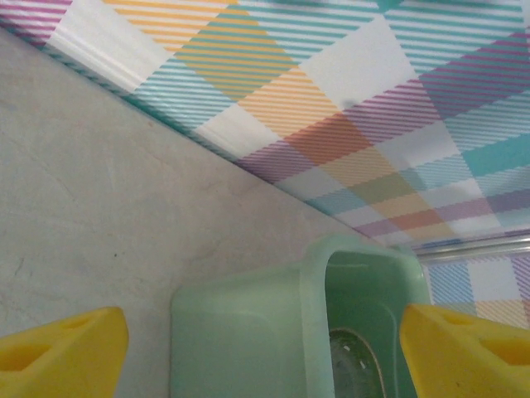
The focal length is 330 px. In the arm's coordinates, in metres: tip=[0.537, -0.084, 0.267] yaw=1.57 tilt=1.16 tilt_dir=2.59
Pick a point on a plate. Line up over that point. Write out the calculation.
Plate: pixel (356, 365)
Where the gripper would land: (5, 342)
Gap right in the picture ≈ 0.354 m
Gap up in the picture ≈ -0.022 m
Picture right, in the arm's axes = (cos(yaw), sin(yaw)) = (cos(1.57), sin(1.57)) = (0.001, 1.000)
Picture up, in the arm's axes = (-sin(yaw), cos(yaw)) = (-1.000, 0.001)
Move = gap right × picture right + gap up × picture up = 0.354 × (0.001, 1.000) + (-0.022) × (-1.000, 0.001) = (0.022, 0.354) m
New position = tip + move = (0.537, -0.084) + (0.022, 0.354) = (0.559, 0.270) m
Distance to move = √(0.022² + 0.354²) = 0.355 m
Lined up already (within 0.02 m)? 0.355 ≥ 0.02, so no
